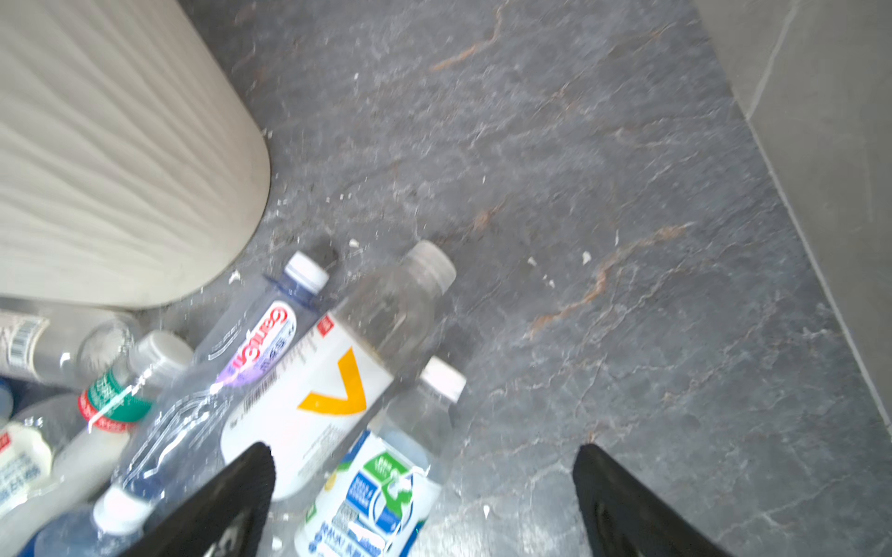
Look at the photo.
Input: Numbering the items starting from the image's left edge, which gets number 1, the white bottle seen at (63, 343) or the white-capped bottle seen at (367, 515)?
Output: the white bottle
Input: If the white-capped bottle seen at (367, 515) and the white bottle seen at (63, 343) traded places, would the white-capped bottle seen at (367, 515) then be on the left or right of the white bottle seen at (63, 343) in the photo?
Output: left
